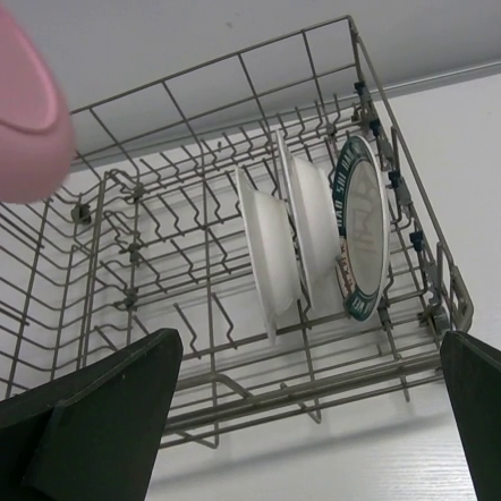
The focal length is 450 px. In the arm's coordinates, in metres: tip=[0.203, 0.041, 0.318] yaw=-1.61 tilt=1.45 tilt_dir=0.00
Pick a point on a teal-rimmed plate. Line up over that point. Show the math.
Teal-rimmed plate: pixel (361, 231)
Spot straight below the gripper: (405, 488)
Error right in the picture ≈ -0.009 m
Error up in the picture ≈ 0.231 m
Picture right, in the arm's axes = (cos(yaw), sin(yaw)) = (cos(-1.61), sin(-1.61)) = (-0.039, -0.999)
Picture up, in the arm's axes = (-sin(yaw), cos(yaw)) = (0.999, -0.039)
Move = error right * picture right + error up * picture up = -0.009 * (-0.039, -0.999) + 0.231 * (0.999, -0.039) = (0.231, 0.000) m
Goal = tip + move = (0.203, 0.041) + (0.231, 0.000) = (0.434, 0.041) m
Distance to move = sqrt(0.231^2 + 0.000^2) = 0.231 m
Already lined up (within 0.02 m)? 0.231 >= 0.02, so no
